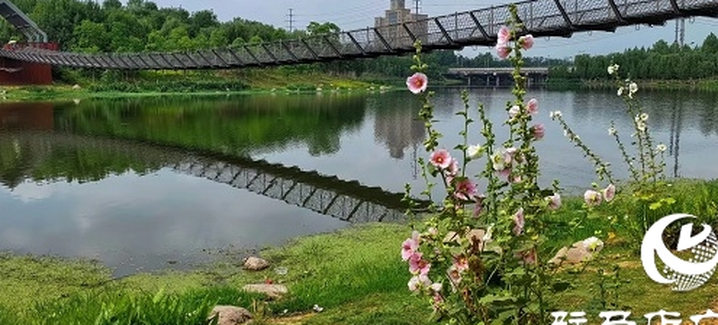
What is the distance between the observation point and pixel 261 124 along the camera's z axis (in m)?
29.8

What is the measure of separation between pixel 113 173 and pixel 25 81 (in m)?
45.5

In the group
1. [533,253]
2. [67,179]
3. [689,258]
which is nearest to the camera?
[533,253]

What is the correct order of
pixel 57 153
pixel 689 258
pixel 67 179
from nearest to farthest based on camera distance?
pixel 689 258 → pixel 67 179 → pixel 57 153

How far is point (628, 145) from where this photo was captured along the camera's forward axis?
2008cm

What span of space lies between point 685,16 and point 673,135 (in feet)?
39.1

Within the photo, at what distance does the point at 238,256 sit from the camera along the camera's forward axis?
9.24 metres

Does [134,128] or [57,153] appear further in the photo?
[134,128]

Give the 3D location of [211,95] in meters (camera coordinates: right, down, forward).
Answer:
(-12.62, -5.76, 59.43)

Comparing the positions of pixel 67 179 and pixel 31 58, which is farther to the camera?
pixel 31 58

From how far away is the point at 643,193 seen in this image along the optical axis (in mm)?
5745

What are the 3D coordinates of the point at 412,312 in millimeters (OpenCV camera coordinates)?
(395, 1104, 5122)

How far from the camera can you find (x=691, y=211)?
6411 mm

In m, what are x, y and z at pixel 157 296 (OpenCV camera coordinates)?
(-1.10, 0.73, 3.84)

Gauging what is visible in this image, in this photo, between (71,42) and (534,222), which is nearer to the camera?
(534,222)

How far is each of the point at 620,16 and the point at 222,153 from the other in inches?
488

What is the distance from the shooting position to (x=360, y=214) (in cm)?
1189

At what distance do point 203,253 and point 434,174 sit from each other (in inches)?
294

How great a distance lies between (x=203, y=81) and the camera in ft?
208

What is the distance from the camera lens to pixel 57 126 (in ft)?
91.6

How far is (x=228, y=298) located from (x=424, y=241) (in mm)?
4086

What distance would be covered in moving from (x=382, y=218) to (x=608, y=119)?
71.9 ft

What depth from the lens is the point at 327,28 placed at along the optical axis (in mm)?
63771
